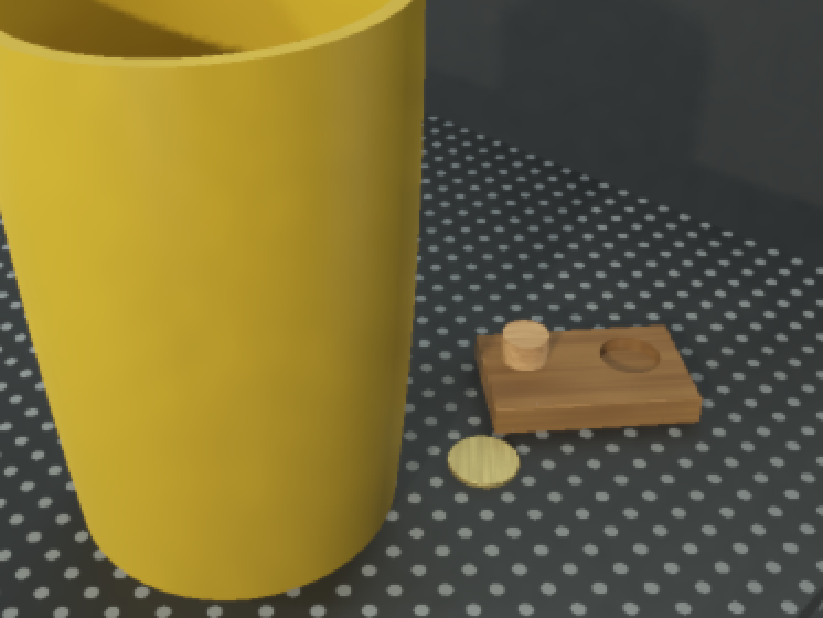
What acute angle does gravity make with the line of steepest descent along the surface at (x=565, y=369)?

90 deg

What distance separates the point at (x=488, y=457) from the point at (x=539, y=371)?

0.04 metres

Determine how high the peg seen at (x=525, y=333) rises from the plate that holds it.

0.01 metres

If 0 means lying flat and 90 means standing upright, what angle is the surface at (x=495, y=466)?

0 deg

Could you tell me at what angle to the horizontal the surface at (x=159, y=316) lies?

88 deg

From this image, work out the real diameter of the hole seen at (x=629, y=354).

0.02 metres

